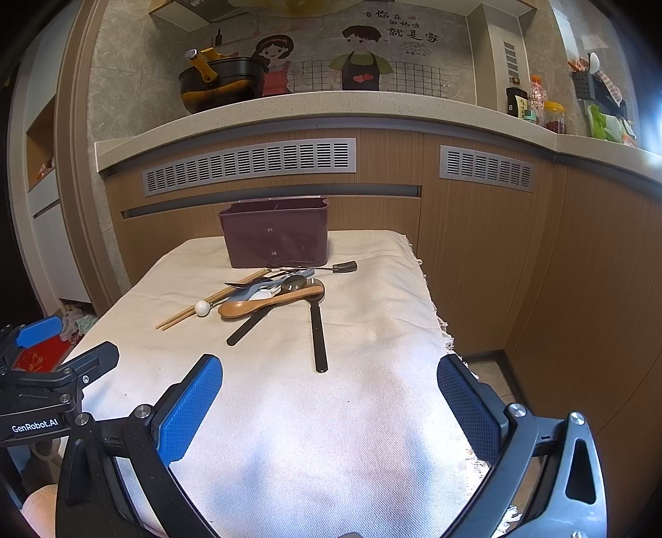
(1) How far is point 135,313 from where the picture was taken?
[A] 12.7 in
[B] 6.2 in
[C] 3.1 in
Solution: A
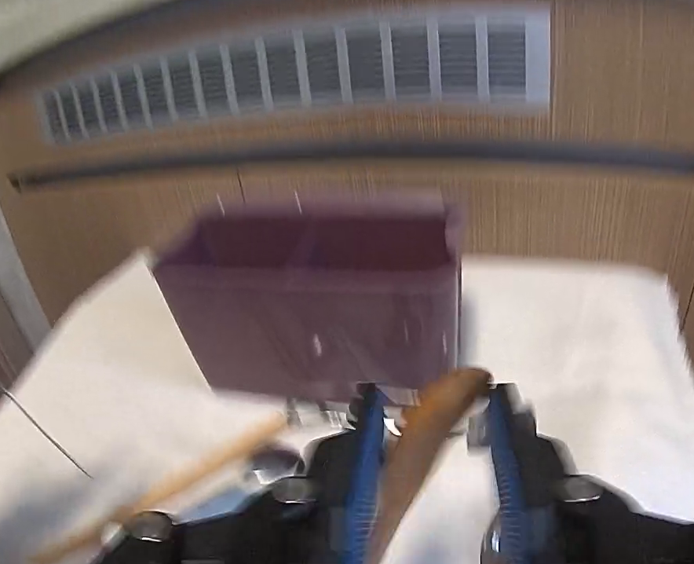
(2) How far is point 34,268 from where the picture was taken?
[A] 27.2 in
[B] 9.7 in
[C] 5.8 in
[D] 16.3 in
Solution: A
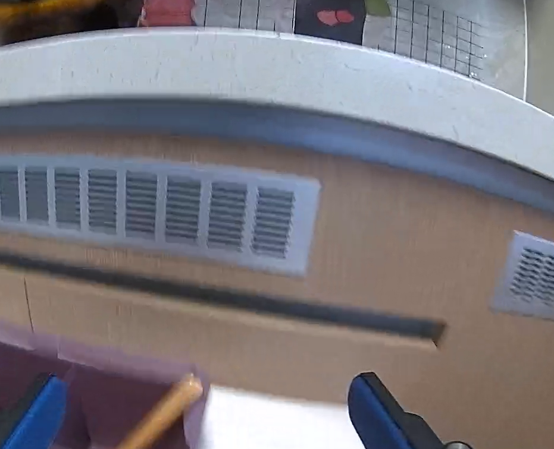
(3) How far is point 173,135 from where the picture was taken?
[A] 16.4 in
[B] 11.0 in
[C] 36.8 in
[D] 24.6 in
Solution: B
